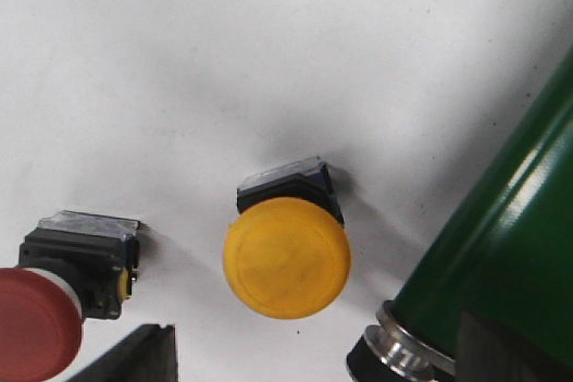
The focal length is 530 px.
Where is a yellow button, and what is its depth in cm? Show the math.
Pixel: (286, 258)
Edges: (224, 257), (350, 257)
Apparent size = 350 - 224 = 126 px
Real size: about 3.7 cm
Depth = focal length * real size / apparent size = 530 * 3.7 / 126 = 15.6 cm
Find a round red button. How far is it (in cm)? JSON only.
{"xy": [23, 320], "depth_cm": 16.1}
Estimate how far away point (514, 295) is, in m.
0.168
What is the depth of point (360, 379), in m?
0.177
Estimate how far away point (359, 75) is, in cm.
21.4
